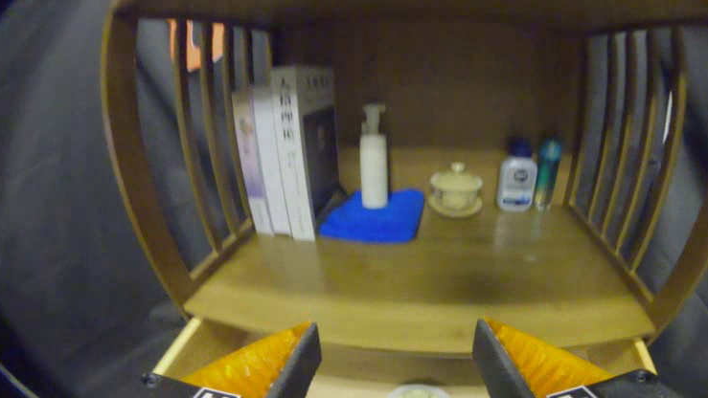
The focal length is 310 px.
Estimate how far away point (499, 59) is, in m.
0.427
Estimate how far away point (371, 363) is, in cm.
34.7
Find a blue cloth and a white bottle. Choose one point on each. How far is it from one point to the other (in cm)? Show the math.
Blue cloth: at (356, 224), depth ≈ 44.4 cm
White bottle: at (374, 144), depth ≈ 47.9 cm
Difference in the image plane ≈ 14.3 cm
Depth difference = 47.9 − 44.4 = 3.5 cm
Distance = √(difference in the image plane² + depth difference²) = √(14.3² + 3.5²) = 14.7 cm
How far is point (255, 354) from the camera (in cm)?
10.2
